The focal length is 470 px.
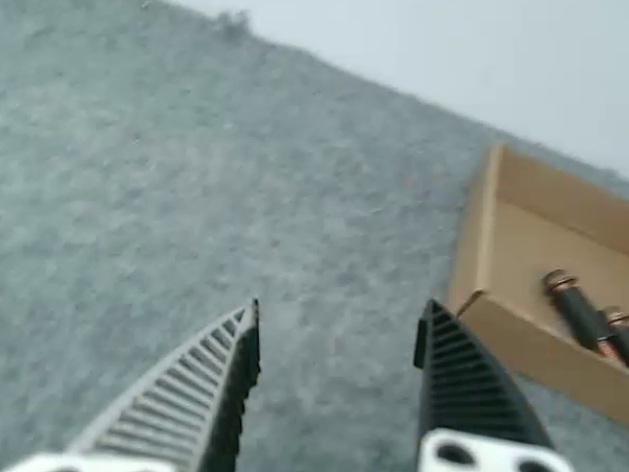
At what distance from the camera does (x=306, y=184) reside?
11.93 inches

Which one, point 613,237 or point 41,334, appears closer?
point 41,334

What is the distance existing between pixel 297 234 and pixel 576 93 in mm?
288

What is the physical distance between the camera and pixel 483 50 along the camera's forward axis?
38.9cm

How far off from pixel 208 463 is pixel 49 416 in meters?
0.14

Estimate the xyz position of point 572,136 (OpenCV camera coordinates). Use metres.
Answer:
(0.232, -0.090, 0.426)

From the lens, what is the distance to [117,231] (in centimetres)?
24.1

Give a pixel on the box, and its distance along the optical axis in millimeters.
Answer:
(542, 352), 230 millimeters

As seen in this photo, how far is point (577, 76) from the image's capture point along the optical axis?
389 mm

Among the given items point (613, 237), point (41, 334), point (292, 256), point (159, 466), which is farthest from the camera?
point (613, 237)

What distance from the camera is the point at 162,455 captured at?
73 millimetres

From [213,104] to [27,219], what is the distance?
0.486ft

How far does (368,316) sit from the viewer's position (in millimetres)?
248

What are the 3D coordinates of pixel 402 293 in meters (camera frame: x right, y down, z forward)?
(0.049, 0.033, 0.264)

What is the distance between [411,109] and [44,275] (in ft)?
1.00

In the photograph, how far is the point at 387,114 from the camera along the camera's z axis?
38.5cm

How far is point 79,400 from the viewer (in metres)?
0.18
